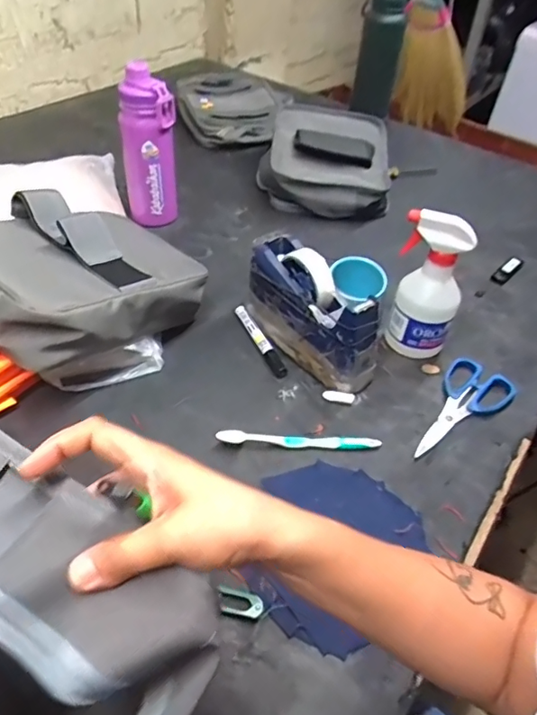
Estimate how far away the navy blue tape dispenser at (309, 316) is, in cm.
65.0
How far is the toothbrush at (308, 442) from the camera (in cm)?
57.1
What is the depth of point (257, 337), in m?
0.68
